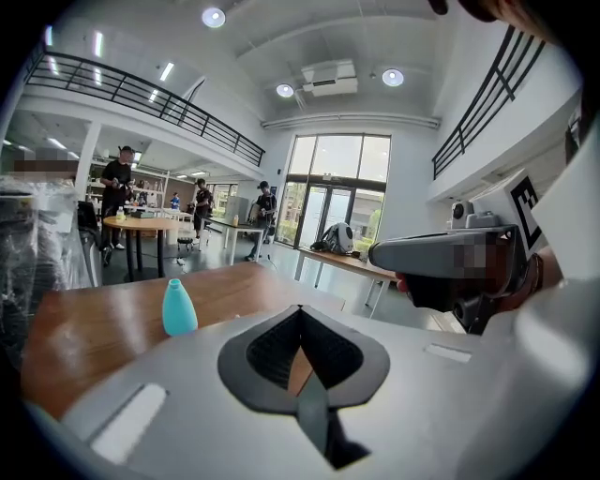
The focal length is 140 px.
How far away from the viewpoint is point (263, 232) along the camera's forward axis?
294.8 centimetres

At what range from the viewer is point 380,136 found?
3.70 meters

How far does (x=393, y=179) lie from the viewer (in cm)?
347.5

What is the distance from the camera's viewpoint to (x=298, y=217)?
492.7 cm

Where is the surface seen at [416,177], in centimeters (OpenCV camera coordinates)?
(330.8, -164.6, 315.7)

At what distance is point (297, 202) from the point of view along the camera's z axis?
492.8 cm

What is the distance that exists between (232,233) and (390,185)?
4.17 meters

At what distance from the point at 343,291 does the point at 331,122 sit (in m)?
5.19

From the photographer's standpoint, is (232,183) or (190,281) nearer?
(190,281)

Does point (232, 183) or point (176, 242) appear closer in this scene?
point (176, 242)

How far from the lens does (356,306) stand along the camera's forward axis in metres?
1.99

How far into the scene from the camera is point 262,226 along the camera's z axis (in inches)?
113.70

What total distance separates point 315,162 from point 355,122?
195.0 centimetres

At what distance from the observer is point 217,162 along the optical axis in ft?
11.69

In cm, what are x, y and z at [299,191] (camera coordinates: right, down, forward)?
(1.0, -157.0, 489.3)

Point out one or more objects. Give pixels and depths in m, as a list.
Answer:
- bottle [178,307]: 0.221 m

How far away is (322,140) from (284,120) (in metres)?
1.55

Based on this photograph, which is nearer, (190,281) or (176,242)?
(190,281)
